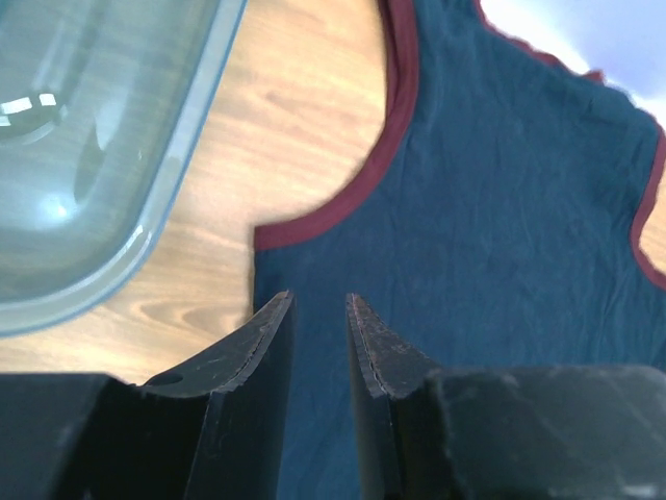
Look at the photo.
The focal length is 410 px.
Operator: Next: the spot at pixel (427, 150) or the spot at pixel (600, 111), which is closer to the camera?
Robot: The spot at pixel (427, 150).
Operator: Estimate, in the real 3D scene, the distance from the spot at pixel (600, 111) to the spot at pixel (629, 335). No need to be exact.
Robot: 25 centimetres.
Operator: Estimate how far the spot at pixel (207, 372) lies from the spot at pixel (334, 235) in the physical scene. No need to be exact.
Robot: 24 centimetres.
Operator: If I'm looking through this camera, how far away is the spot at pixel (629, 335)? No need to be exact.
Robot: 45 centimetres.
Operator: How much farther away does the spot at pixel (334, 235) sit than the spot at pixel (207, 372)? No need to be exact.
Robot: 24 centimetres.
Operator: Find the real distance, not the image one, between the spot at pixel (444, 322) and the spot at pixel (427, 150). No need to be exact.
Robot: 15 centimetres.
Operator: Say the depth of the spot at pixel (444, 322). No need to be exact.
Robot: 36 centimetres.
Operator: Please report the distance between the lens and the spot at pixel (399, 88). No need to be exact.
Robot: 33 centimetres.
